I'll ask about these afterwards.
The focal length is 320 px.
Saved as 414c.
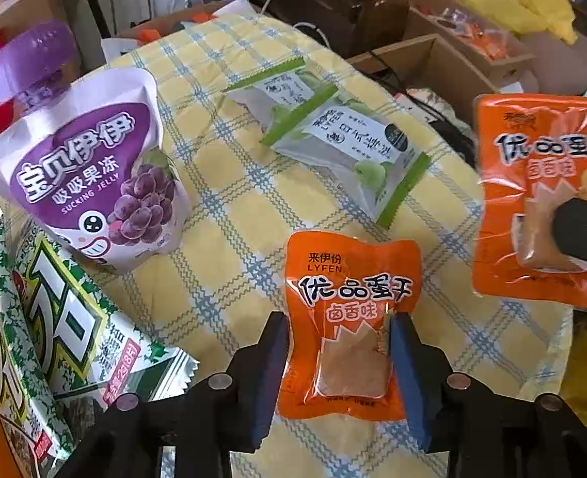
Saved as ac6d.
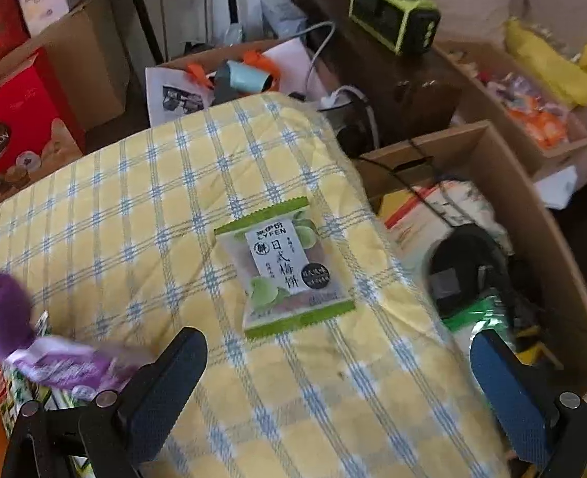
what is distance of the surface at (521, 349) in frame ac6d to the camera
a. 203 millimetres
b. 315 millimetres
b. 315 millimetres

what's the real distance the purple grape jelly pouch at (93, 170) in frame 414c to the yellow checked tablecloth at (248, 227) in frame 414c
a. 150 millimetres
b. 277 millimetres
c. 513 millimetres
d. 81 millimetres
d. 81 millimetres

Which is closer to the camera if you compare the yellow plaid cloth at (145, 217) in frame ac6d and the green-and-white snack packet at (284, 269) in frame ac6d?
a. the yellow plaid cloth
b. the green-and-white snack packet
b. the green-and-white snack packet

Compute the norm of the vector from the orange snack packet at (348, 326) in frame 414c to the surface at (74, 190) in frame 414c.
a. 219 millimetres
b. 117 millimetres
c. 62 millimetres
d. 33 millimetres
b. 117 millimetres

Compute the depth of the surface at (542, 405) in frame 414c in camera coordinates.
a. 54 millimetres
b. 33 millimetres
a. 54 millimetres

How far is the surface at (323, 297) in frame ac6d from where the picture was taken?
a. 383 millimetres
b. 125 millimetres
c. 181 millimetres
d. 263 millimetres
c. 181 millimetres

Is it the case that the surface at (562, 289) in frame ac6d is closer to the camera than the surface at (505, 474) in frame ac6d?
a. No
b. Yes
a. No

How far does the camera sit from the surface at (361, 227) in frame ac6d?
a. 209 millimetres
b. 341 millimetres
a. 209 millimetres

